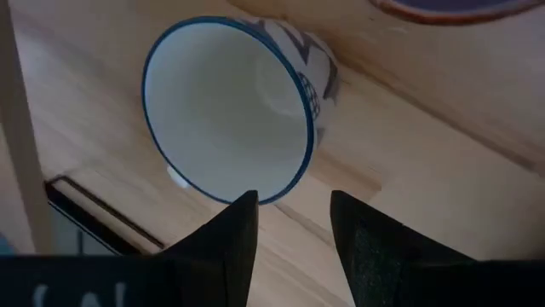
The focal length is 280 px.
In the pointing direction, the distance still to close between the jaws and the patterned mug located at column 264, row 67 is 4.5 in.
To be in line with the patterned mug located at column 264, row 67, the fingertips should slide 0.7 in left.
